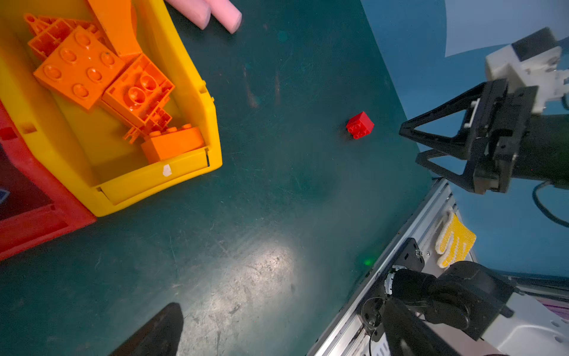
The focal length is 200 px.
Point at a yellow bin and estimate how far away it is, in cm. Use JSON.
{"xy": [101, 167], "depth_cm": 19.3}
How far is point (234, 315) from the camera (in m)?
0.244
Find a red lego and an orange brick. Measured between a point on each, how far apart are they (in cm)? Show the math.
Red lego: at (360, 125), depth ≈ 33.9 cm
Orange brick: at (81, 67), depth ≈ 14.7 cm
Gap in the image plane ≈ 28.4 cm
Depth gap = 33.9 - 14.7 = 19.2 cm
Total distance = sqrt(gap in the image plane^2 + depth gap^2) = sqrt(28.4^2 + 19.2^2) = 34.3 cm
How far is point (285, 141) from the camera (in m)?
0.297
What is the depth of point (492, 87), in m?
0.185
